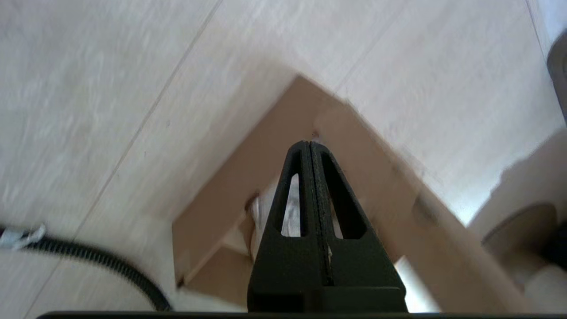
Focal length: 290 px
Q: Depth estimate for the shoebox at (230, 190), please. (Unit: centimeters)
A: The camera is 40.3 centimeters from the shoebox at (230, 190).
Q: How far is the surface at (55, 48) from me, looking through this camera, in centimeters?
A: Looks like 31.8 centimeters.
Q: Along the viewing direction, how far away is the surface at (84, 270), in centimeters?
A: Around 45.7 centimeters.
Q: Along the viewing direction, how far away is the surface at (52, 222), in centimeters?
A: It's 40.5 centimeters away.
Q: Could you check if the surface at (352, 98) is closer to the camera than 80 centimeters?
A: Yes
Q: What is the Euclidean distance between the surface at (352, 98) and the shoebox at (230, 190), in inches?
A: Approximately 10.0 inches.
